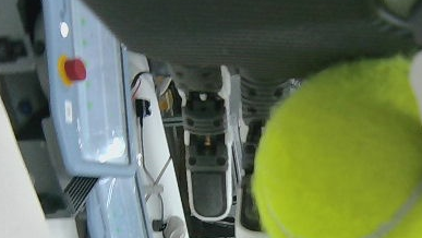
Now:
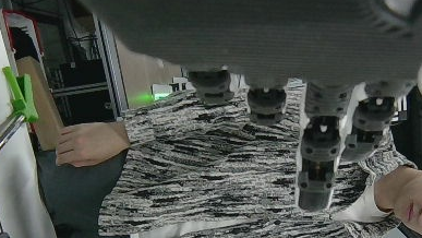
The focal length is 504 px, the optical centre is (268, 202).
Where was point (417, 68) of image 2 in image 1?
on the gripper
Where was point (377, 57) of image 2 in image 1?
on the gripper
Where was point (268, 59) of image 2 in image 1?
on the gripper
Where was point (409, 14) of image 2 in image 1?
on the gripper
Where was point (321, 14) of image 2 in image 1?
on the gripper
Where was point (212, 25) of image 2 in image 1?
on the gripper
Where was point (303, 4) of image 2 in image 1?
on the gripper
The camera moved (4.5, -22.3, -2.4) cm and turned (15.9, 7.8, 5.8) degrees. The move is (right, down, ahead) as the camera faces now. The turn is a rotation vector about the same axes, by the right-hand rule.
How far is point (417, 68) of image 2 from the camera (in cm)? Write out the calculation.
In image 1: it moves with the camera, so can't triangulate
Estimated depth ≈ 8.7 cm
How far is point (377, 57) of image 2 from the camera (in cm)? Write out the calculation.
In image 1: it moves with the camera, so can't triangulate
Estimated depth ≈ 8.7 cm
